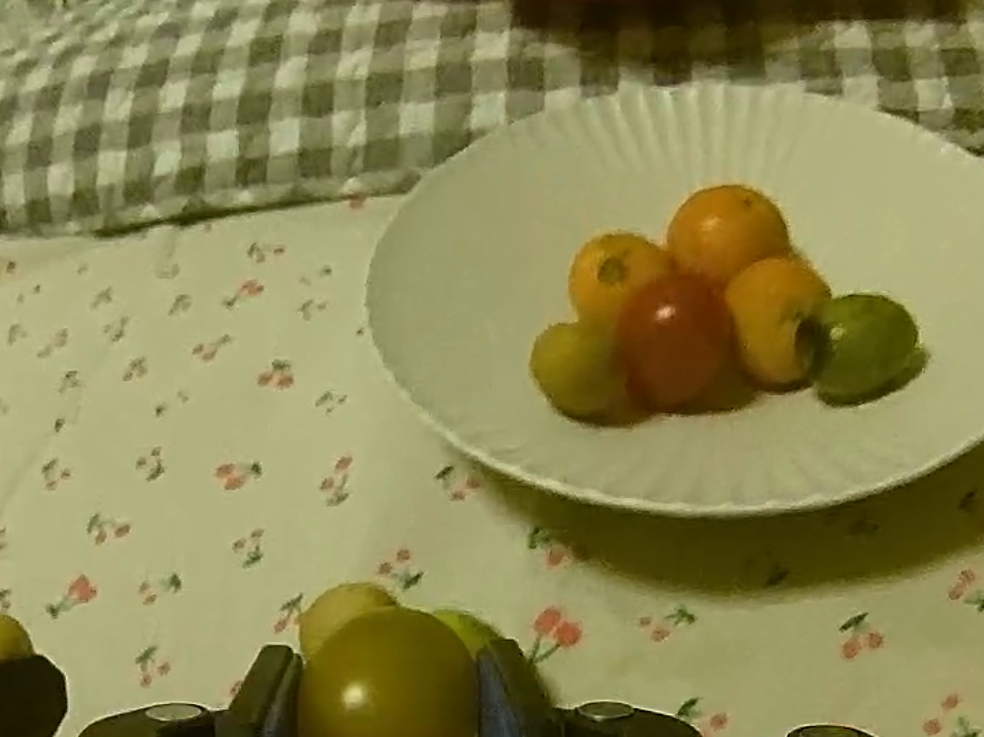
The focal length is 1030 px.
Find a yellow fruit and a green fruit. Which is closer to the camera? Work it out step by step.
Yellow fruit: pixel (777, 294), depth ≈ 27.5 cm
Green fruit: pixel (389, 689), depth ≈ 12.6 cm
Depths: 12.6 < 27.5
Answer: green fruit
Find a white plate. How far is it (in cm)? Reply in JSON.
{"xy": [891, 206], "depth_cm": 30.9}
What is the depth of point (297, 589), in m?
0.285
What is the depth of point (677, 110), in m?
0.360
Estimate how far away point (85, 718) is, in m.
0.270
